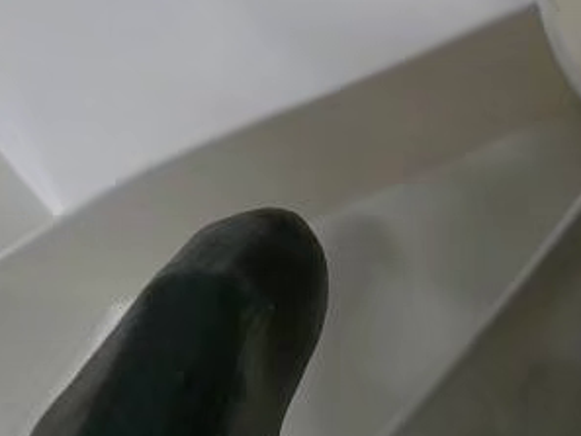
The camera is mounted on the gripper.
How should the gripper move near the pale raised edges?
Move slowly and keep the tip clear of the edges so it doesn't knock or scrape them.
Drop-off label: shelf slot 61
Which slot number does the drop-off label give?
Slot 61
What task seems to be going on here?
The task isn't clear, as the gripper is just over pale surfaces and isn't visibly holding anything.
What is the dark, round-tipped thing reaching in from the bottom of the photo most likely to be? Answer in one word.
Finger
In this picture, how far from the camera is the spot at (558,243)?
10.2 cm
